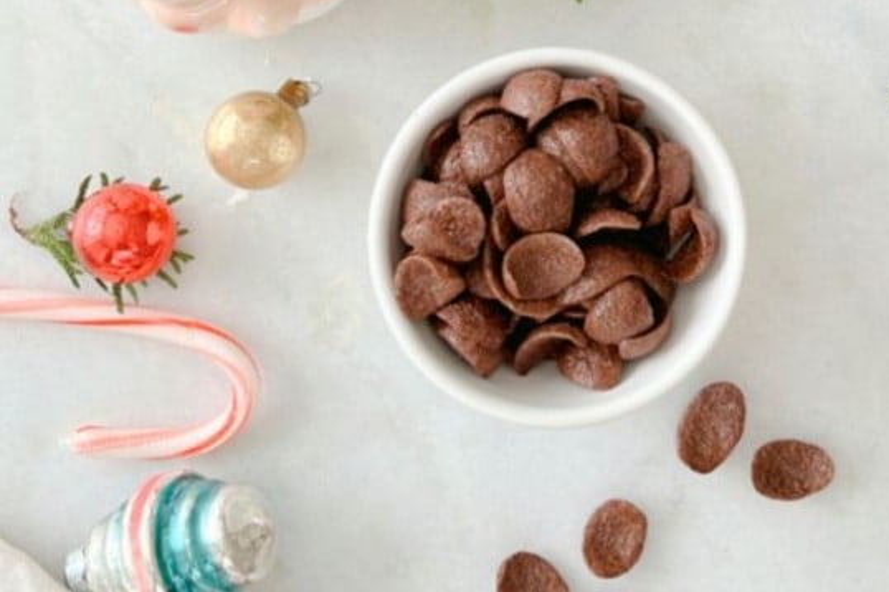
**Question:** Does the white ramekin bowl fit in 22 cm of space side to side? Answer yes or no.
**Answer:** Yes

